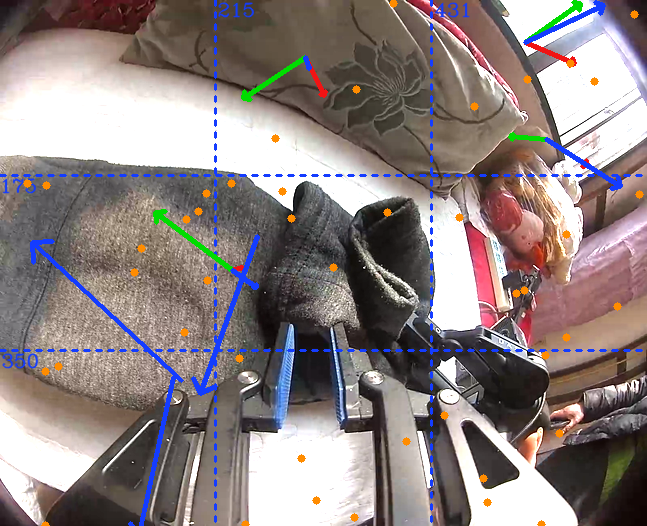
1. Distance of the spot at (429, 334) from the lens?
About 6.6 inches
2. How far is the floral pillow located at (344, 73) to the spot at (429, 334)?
About 12.8 inches
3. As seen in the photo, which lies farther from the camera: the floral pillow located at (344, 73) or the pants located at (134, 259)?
The floral pillow
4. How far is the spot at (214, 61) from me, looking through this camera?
About 8.2 inches
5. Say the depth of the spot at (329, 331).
About 4.7 inches
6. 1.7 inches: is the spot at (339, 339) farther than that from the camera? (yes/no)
Yes
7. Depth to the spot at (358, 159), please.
About 13.3 inches
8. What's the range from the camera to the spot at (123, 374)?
About 3.0 inches
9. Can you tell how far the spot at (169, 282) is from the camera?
About 3.9 inches
